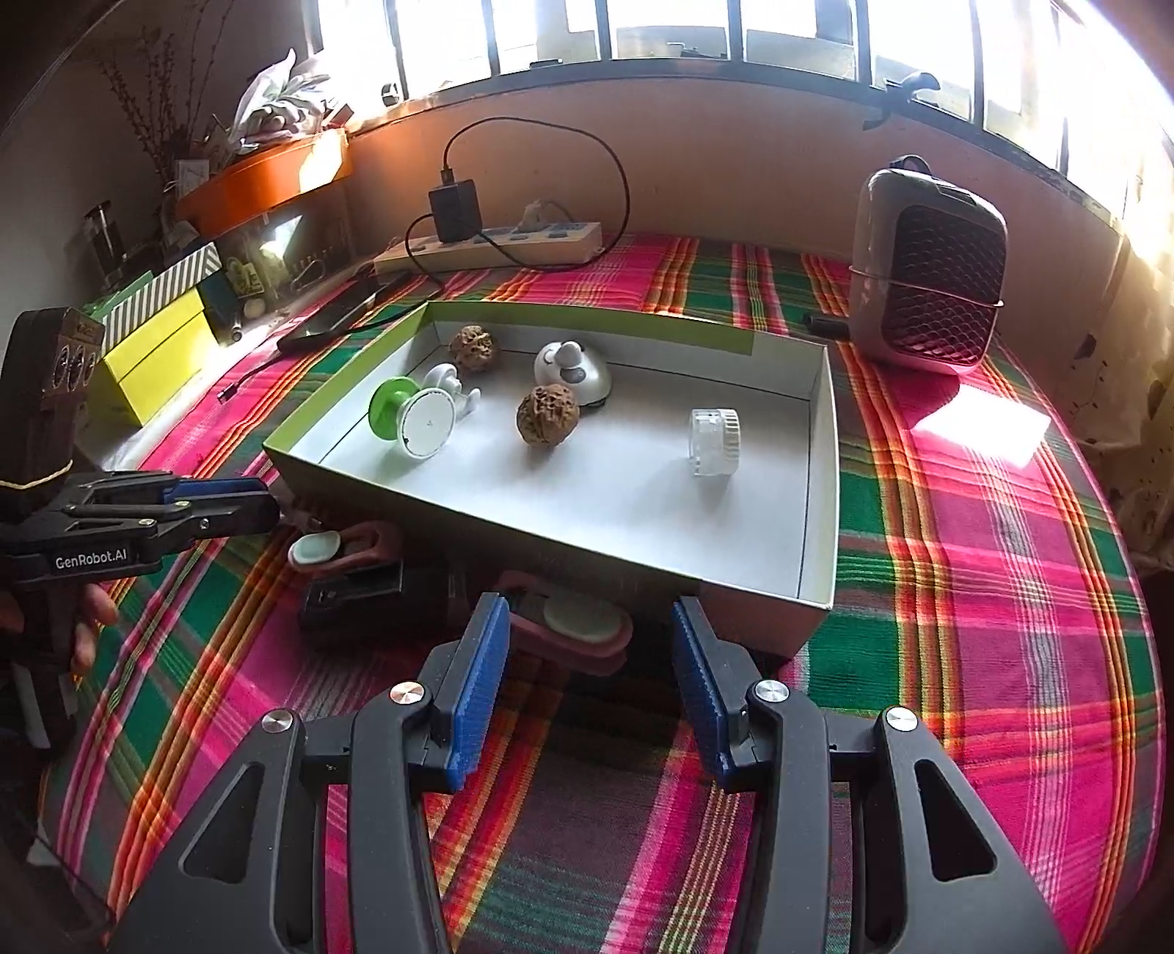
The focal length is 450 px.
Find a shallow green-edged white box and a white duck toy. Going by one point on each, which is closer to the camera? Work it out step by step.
Shallow green-edged white box: at (609, 514), depth ≈ 17.8 cm
White duck toy: at (564, 362), depth ≈ 21.6 cm
Depths: 17.8 < 21.6
Closer: shallow green-edged white box
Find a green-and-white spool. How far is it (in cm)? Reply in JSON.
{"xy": [405, 412], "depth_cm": 18.5}
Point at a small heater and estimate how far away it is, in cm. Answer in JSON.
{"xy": [931, 243], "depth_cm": 17.2}
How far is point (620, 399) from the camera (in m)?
0.227
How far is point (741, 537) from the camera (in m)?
0.164
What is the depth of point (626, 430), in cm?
21.0
